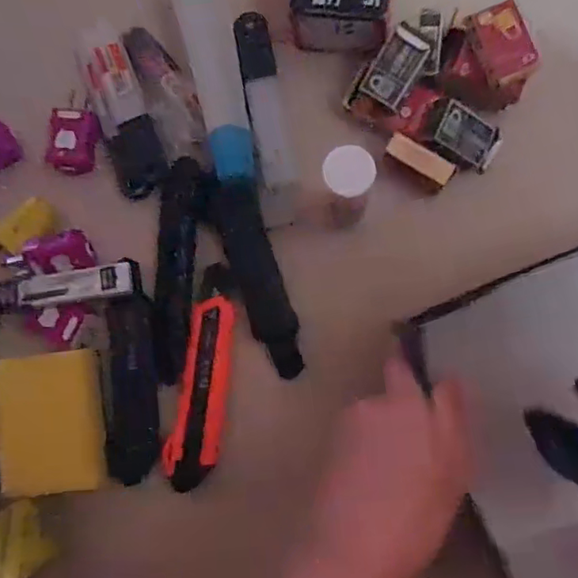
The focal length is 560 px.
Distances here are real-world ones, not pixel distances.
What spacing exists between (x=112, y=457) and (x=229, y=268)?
16.2cm

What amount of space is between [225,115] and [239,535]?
0.992ft

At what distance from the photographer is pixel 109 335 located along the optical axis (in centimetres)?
41.8

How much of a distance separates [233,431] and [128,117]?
24.8 cm

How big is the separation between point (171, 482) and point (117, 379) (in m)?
0.085

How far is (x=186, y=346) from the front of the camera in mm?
422

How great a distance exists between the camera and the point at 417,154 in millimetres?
386

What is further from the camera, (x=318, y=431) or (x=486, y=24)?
(x=318, y=431)

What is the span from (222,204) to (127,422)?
6.89 inches

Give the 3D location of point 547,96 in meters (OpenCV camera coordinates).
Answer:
(0.198, -0.147, 0.428)

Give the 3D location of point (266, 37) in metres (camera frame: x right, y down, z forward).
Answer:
(-0.017, -0.185, 0.411)

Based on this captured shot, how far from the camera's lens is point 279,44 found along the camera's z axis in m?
0.412

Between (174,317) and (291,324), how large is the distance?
8.9 centimetres

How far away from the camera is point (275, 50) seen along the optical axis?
1.351 ft

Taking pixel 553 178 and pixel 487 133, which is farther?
pixel 553 178

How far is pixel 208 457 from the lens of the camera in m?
0.412

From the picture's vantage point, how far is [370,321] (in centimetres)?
42.0

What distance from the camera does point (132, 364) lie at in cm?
42.0

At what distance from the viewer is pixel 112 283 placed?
418 millimetres

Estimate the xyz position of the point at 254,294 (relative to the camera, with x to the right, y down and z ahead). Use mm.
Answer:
(-26, 4, 423)
